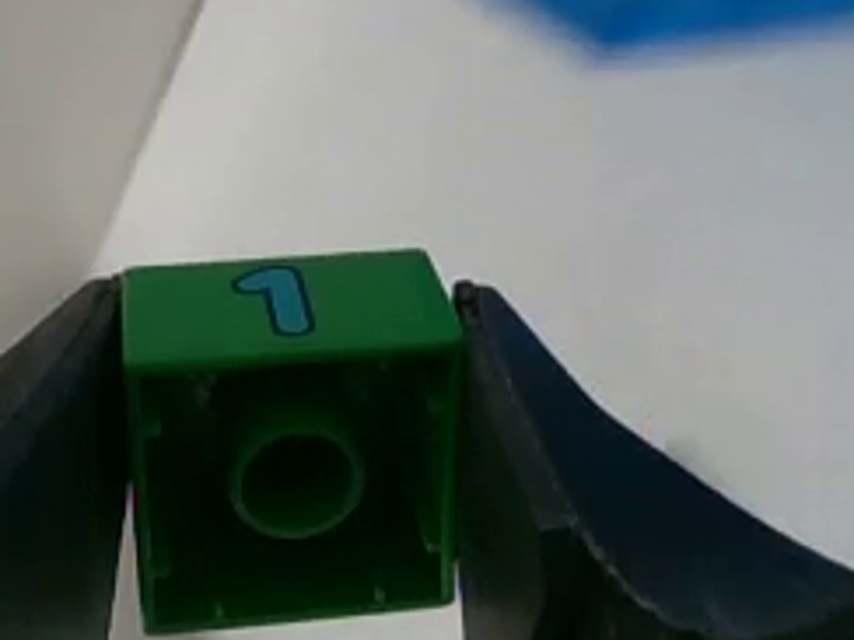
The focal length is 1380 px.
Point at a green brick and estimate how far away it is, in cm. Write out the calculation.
Pixel: (295, 382)
Opposite edges: (286, 261), (310, 617)
Size in pixels = √((310 − 286)² + (617 − 261)²) = 357 px
Real size ≈ 3.6 cm
Depth = focal length × real size / size in pixels = 1380 × 3.6 / 357 = 13.9 cm
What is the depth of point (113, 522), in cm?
12.7
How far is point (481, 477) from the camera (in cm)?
11.3
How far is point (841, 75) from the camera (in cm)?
42.8
